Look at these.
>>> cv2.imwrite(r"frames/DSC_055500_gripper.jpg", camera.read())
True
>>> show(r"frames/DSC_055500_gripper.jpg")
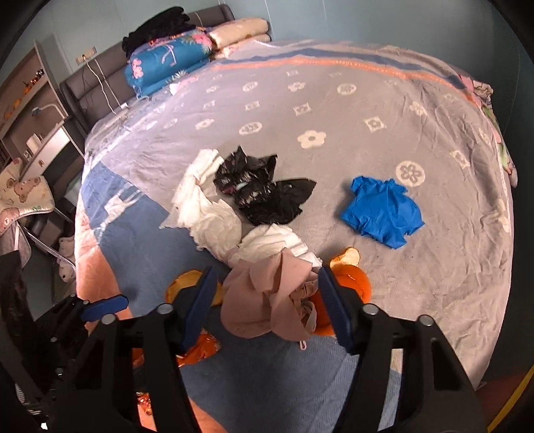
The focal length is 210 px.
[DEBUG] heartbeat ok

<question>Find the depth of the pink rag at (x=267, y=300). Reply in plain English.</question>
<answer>The camera is 13 centimeters from the pink rag at (x=267, y=300).</answer>
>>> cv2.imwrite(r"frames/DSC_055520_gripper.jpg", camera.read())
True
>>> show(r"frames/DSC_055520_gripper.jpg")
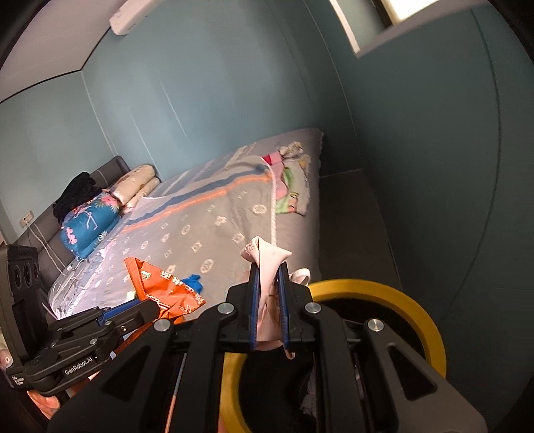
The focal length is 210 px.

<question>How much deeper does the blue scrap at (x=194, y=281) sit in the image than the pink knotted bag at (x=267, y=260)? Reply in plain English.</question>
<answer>Close to 34 centimeters.</answer>
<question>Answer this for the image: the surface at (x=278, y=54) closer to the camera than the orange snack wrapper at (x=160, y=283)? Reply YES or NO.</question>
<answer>NO</answer>
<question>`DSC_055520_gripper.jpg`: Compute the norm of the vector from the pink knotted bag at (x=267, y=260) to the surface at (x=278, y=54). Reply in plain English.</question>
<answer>Approximately 165 centimeters.</answer>
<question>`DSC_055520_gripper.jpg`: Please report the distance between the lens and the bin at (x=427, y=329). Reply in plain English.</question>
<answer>Approximately 15 centimeters.</answer>
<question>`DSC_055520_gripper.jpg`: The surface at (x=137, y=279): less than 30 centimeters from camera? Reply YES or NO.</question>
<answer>YES</answer>
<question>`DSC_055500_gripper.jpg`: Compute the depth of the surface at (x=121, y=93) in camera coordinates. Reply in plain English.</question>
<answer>Its depth is about 118 centimeters.</answer>
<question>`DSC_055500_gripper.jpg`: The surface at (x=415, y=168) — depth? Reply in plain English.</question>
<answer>Around 22 centimeters.</answer>
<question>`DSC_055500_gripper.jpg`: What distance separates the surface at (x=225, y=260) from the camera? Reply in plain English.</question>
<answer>The surface at (x=225, y=260) sits about 19 centimeters away.</answer>
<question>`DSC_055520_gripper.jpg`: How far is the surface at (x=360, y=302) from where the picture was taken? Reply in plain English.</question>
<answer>Somewhere near 24 centimeters.</answer>
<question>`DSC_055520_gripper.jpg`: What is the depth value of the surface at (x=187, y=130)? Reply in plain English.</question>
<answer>Maybe 174 centimeters.</answer>
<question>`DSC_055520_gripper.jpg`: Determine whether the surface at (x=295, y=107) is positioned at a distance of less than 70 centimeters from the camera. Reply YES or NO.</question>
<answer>NO</answer>
